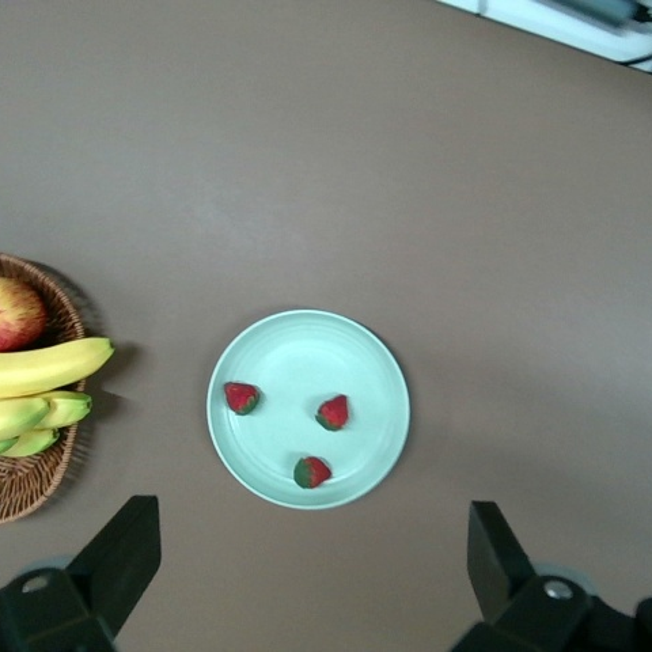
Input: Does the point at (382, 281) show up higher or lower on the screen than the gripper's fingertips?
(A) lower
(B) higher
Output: B
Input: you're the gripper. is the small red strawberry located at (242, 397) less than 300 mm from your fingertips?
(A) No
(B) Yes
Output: A
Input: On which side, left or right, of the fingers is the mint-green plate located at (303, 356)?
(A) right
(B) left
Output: B
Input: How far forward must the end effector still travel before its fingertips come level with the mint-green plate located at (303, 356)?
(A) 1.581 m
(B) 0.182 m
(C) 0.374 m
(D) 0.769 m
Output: C
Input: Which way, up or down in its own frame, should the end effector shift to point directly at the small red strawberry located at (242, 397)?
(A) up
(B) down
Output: B
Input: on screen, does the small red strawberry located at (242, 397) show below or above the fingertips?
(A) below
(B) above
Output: B
